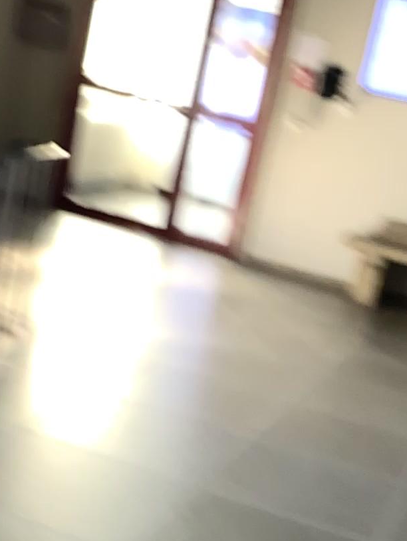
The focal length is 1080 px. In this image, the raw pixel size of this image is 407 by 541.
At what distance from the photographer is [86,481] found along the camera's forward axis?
364cm

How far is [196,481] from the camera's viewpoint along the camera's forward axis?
3.85 metres

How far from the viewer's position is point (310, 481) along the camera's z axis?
4.08m

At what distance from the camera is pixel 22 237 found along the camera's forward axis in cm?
477
